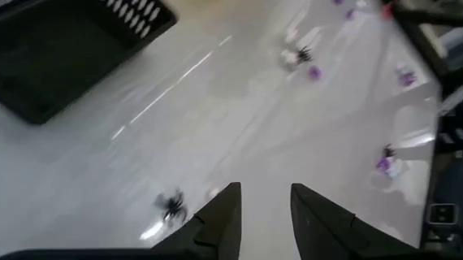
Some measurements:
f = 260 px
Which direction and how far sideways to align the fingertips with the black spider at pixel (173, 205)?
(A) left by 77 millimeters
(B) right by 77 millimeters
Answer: A
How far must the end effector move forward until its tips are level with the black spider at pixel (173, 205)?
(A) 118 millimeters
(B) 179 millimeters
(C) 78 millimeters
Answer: A
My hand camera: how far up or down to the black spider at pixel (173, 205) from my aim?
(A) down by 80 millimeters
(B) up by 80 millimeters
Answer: A
